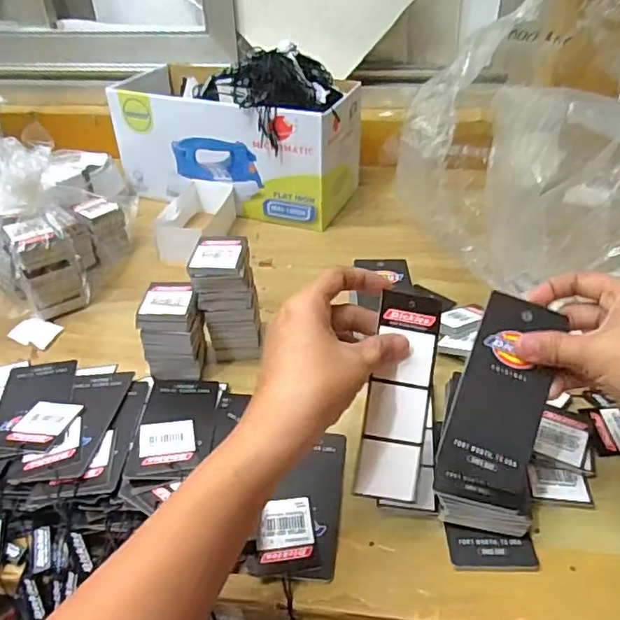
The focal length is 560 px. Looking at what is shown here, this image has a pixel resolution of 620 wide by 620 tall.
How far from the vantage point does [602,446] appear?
0.387 m

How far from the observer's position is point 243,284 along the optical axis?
42.8 centimetres

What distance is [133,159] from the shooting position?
69.3cm

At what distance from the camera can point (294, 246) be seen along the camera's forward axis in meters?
0.626

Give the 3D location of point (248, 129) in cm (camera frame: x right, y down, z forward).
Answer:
(-6.6, -19.3, 60.0)

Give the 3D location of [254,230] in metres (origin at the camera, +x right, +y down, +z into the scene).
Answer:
(-0.065, -0.092, 0.650)

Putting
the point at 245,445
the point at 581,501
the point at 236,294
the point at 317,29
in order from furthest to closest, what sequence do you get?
the point at 317,29 > the point at 236,294 > the point at 581,501 > the point at 245,445

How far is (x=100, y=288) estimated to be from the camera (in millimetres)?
558

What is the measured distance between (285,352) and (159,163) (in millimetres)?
471

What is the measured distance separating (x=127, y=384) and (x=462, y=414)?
243mm

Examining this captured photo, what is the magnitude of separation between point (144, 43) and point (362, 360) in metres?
0.745

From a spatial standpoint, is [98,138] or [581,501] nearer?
[581,501]

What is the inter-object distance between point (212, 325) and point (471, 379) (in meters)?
0.212

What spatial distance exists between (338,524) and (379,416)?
2.97 inches

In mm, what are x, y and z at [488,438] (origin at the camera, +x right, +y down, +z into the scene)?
(103, 74, 323)

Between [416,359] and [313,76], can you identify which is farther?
[313,76]

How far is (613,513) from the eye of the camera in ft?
1.149

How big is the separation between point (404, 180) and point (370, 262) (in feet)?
0.275

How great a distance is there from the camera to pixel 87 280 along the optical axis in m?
0.562

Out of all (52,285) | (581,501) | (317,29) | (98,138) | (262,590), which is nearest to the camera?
(262,590)

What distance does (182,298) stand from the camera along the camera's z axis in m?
0.430

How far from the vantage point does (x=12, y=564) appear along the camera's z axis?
12.86 inches

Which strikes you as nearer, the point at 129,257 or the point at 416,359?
the point at 416,359
